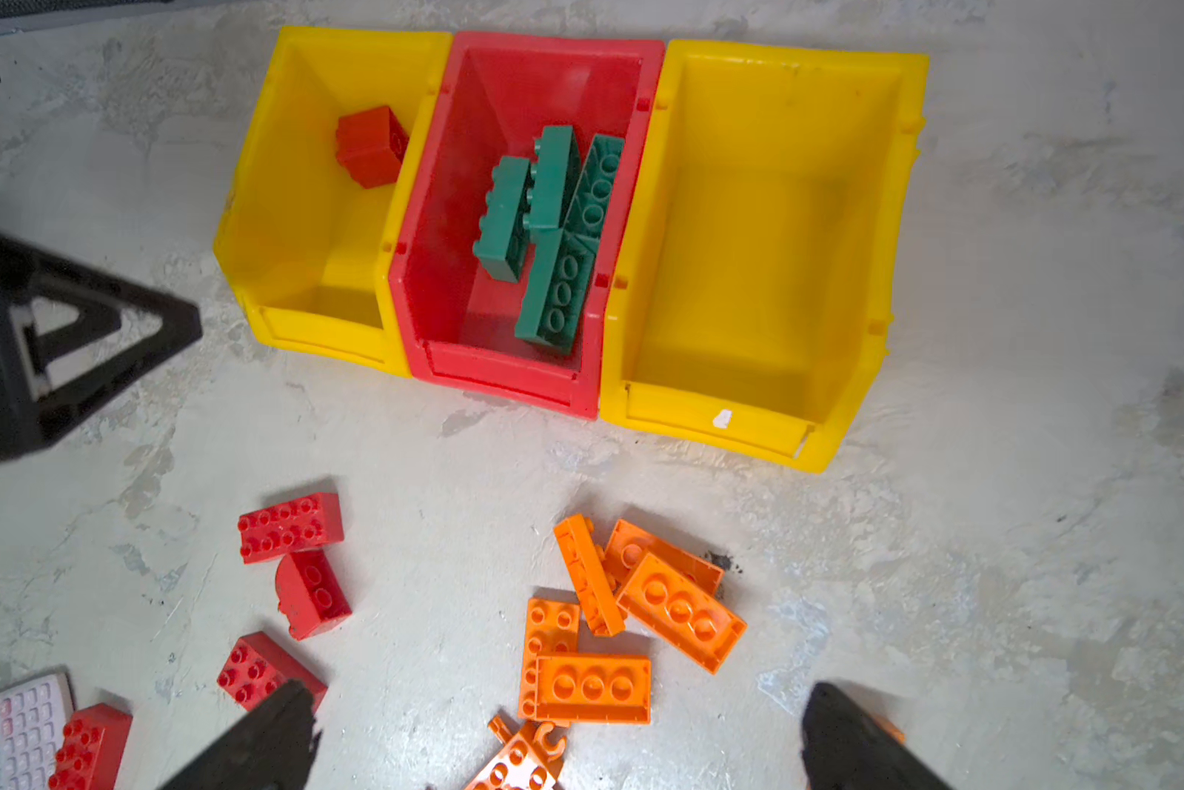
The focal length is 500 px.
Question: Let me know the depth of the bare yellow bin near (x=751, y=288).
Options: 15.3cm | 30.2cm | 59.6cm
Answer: 30.2cm

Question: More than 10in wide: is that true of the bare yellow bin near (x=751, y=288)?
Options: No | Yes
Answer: No

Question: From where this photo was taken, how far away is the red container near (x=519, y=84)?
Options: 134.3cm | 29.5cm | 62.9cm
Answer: 29.5cm

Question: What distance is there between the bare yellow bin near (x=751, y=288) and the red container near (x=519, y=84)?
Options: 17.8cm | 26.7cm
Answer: 17.8cm

